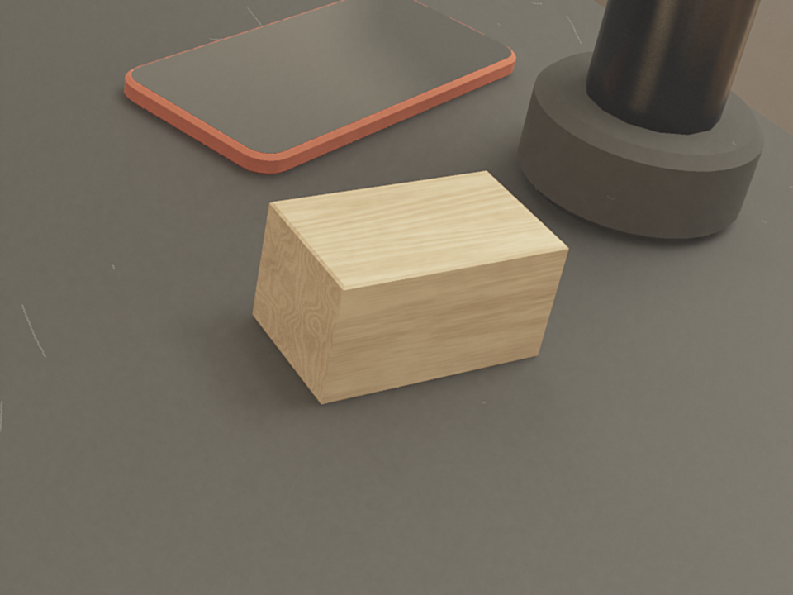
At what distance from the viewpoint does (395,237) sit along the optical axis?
1.368 feet

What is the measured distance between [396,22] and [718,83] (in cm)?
15.7

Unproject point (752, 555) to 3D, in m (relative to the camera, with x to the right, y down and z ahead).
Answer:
(0.094, 0.068, 0.396)

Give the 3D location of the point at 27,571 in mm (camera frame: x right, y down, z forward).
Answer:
(-85, 63, 346)

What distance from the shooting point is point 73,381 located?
404mm

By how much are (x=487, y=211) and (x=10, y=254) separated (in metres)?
0.142

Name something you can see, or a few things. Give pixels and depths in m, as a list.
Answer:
- block (405,283): 0.403 m

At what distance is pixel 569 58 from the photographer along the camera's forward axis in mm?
550

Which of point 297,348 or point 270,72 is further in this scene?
point 270,72

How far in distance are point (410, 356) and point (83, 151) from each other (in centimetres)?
15.0

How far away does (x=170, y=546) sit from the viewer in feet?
1.183

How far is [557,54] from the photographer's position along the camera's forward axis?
636 mm

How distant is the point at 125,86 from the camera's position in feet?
1.760

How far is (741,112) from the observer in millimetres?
538

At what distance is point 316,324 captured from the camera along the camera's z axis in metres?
0.409

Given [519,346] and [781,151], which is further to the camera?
[781,151]

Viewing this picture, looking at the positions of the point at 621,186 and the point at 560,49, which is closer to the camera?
the point at 621,186

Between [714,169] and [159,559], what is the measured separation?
24.5cm
